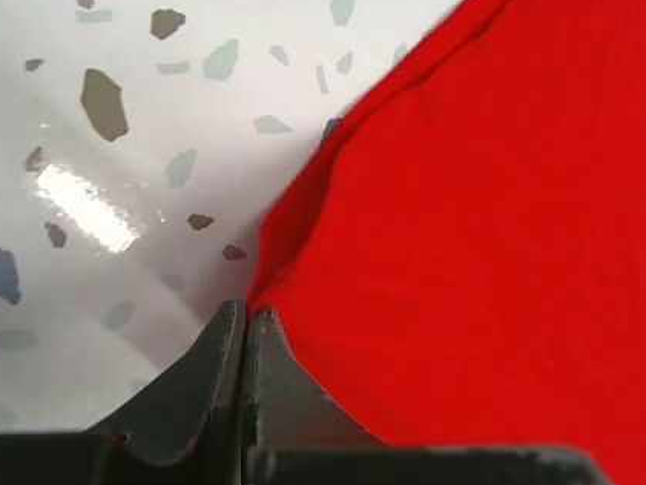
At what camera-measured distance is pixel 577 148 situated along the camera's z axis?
30.7 centimetres

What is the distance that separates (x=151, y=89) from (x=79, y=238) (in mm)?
50

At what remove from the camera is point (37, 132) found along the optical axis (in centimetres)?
15.9

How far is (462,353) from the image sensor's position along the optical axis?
0.271m

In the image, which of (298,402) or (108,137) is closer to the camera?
(298,402)

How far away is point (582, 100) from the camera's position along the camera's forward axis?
1.004 feet

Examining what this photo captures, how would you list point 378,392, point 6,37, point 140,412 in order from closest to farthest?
point 140,412
point 6,37
point 378,392

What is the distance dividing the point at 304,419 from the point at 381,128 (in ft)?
0.554

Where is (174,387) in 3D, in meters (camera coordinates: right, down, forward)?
(-0.023, 0.022, 0.092)

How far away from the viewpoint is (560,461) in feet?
0.114

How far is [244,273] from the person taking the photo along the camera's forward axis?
20.2 cm

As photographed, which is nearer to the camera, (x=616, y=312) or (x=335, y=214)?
(x=335, y=214)

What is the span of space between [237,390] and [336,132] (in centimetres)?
14.3

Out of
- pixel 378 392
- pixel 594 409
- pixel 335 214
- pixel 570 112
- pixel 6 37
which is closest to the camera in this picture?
pixel 6 37

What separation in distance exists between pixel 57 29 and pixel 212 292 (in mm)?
92

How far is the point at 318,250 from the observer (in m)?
0.218

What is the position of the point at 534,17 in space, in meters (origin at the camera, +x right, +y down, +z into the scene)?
(0.099, -0.106, 0.283)

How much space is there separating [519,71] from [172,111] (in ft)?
0.563

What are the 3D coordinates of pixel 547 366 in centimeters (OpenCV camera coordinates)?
(11.1, 6.1, 30.7)

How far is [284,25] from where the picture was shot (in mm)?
205

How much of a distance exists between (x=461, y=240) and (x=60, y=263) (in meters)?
0.167

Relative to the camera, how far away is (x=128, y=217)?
176mm

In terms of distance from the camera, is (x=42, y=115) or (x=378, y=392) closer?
(x=42, y=115)
